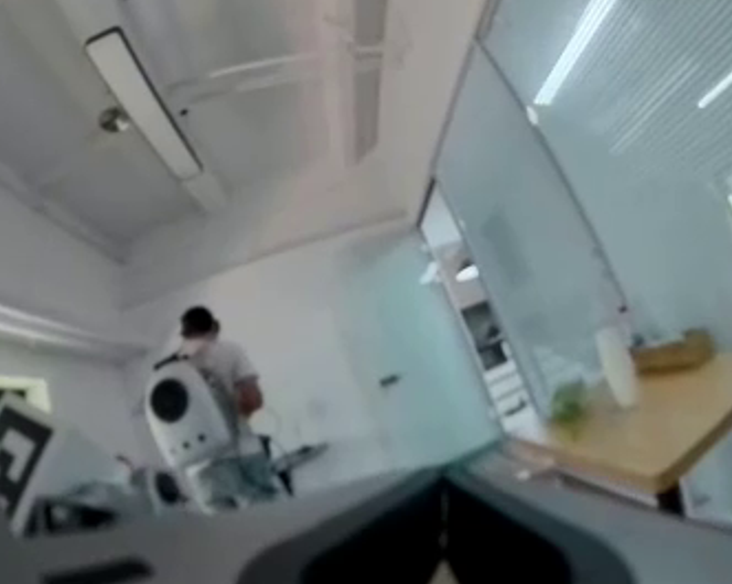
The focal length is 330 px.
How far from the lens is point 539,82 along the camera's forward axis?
3.582ft

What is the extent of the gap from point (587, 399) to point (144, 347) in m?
3.646

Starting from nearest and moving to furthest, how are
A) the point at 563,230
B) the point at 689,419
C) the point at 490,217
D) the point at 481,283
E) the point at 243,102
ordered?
the point at 689,419, the point at 563,230, the point at 490,217, the point at 481,283, the point at 243,102

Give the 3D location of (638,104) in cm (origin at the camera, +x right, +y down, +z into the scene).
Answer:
(77.5, -58.5, 70.9)

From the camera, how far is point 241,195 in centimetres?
363.3

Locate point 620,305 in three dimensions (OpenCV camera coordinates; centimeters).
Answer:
(92.1, 4.0, 98.5)

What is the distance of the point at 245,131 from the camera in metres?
2.981

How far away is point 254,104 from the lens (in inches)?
107.69

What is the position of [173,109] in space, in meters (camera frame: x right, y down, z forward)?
(-1.504, -1.370, 2.293)

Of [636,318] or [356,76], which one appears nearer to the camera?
[636,318]

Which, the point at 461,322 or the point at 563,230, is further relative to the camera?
the point at 461,322

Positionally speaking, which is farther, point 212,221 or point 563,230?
point 212,221

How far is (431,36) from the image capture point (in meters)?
1.747

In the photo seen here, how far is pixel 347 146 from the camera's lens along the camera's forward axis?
3.436 m

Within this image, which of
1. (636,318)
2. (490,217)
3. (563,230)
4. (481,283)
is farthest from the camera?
(481,283)

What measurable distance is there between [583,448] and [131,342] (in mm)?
3724

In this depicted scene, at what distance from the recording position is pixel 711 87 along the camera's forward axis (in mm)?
471

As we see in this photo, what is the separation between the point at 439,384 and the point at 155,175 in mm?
3261

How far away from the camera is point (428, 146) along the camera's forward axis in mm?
2306

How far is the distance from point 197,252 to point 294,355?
1565mm

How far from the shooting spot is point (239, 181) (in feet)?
11.790

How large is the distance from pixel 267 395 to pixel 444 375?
1.595 metres

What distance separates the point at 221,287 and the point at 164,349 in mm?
821
